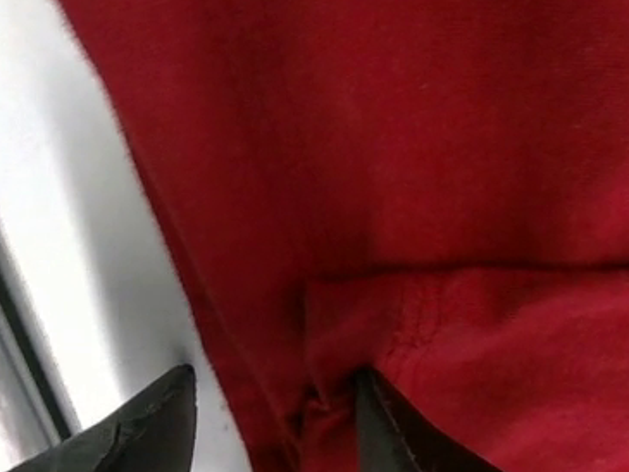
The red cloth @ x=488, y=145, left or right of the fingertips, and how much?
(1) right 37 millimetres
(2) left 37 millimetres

1

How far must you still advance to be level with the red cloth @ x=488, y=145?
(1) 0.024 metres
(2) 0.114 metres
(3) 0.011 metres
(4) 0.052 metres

3

